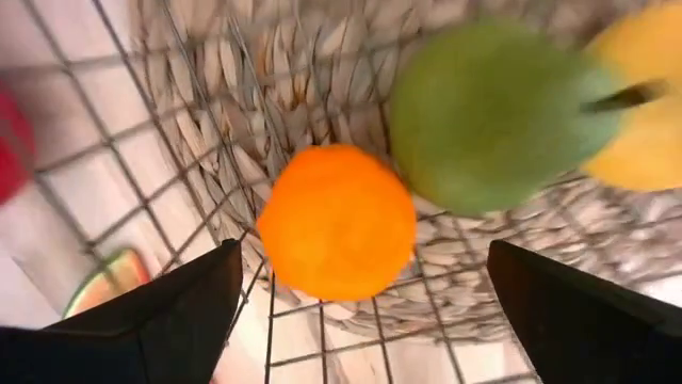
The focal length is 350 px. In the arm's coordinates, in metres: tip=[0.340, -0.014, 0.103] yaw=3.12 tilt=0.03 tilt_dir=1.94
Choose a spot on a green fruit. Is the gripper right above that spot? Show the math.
Green fruit: pixel (492, 115)
Where the gripper would land: (363, 205)
Gap right in the picture ≈ 0.043 m
Gap up in the picture ≈ 0.039 m
Picture right, in the arm's axes = (cos(yaw), sin(yaw)) = (cos(3.12), sin(3.12)) = (-1.000, 0.022)
Picture up, in the arm's axes = (-sin(yaw), cos(yaw)) = (-0.022, -1.000)
Move = gap right × picture right + gap up × picture up = 0.043 × (-1.000, 0.022) + 0.039 × (-0.022, -1.000) = (-0.044, -0.038) m
New position = tip + move = (0.340, -0.014) + (-0.044, -0.038) = (0.296, -0.052) m
Distance to move = √((-0.044)² + (-0.038)²) = 0.058 m
Lined up (within 0.02 m)? 0.058 ≥ 0.02, so no
